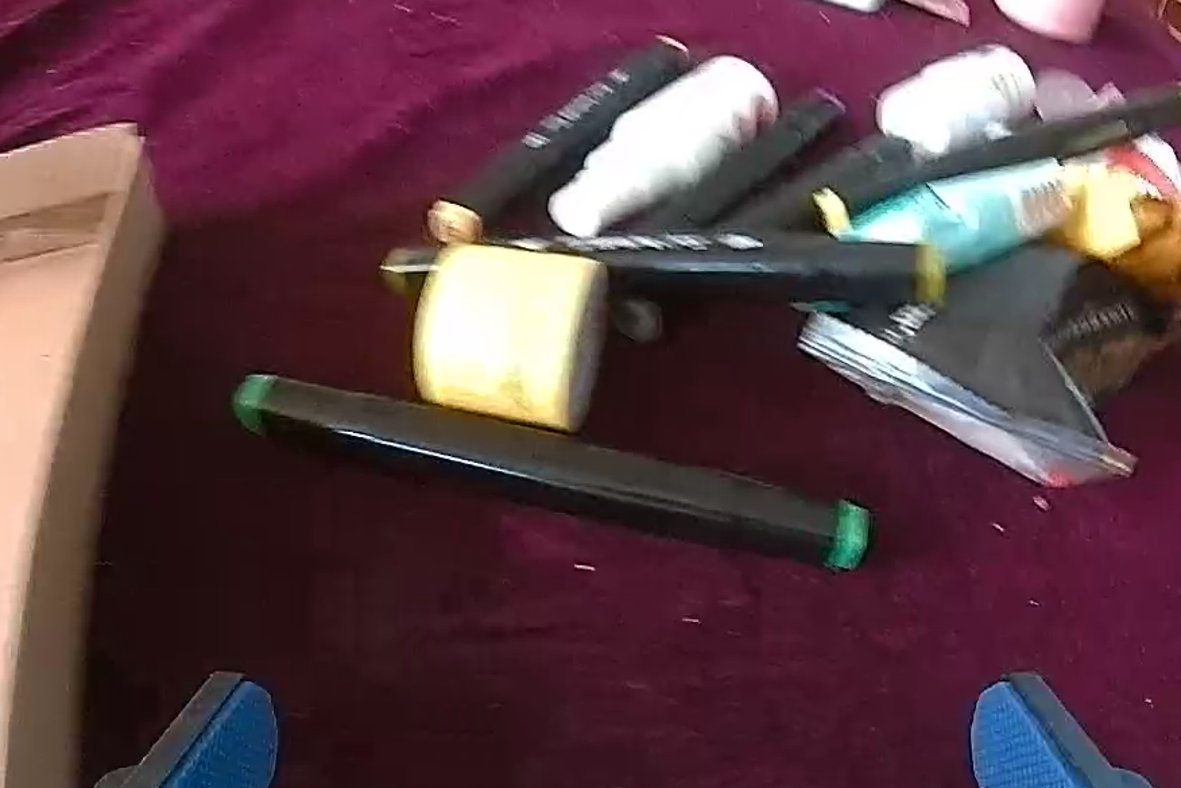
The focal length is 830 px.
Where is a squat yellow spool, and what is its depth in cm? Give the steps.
Pixel: (507, 339)
Edges: (414, 312), (600, 350)
Span in the image = √((600 − 414)² + (350 − 312)²) = 190 px
Real span ≈ 4.3 cm
Depth = focal length × real span ÷ span in the image = 830 × 4.3 ÷ 190 = 18.8 cm
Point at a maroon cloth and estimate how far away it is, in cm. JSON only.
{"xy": [612, 750], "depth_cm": 14.8}
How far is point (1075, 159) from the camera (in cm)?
19.9
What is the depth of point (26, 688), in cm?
11.5
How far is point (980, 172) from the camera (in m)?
0.20
